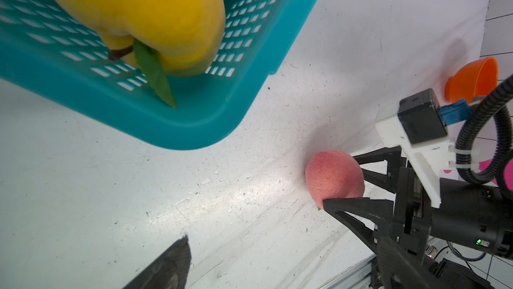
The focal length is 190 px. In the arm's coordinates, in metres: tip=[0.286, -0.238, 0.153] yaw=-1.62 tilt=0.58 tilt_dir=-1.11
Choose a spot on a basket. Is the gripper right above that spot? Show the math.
Basket: pixel (53, 54)
Spot straight below the gripper: (218, 165)
Offset right in the image ≈ -0.080 m
Offset up in the image ≈ 0.084 m
Image right, in the arm's axes = (cos(yaw), sin(yaw)) = (cos(-1.62), sin(-1.62)) = (-0.049, -0.999)
Image up, in the arm's axes = (-sin(yaw), cos(yaw)) = (0.999, -0.049)
Move = offset right * image right + offset up * image up = -0.080 * (-0.049, -0.999) + 0.084 * (0.999, -0.049) = (0.088, 0.076) m
Goal = tip + move = (0.286, -0.238) + (0.088, 0.076) = (0.374, -0.162) m
Length of the move = sqrt(0.088^2 + 0.076^2) = 0.116 m
Lined up (within 0.02 m)? 0.116 >= 0.02, so no
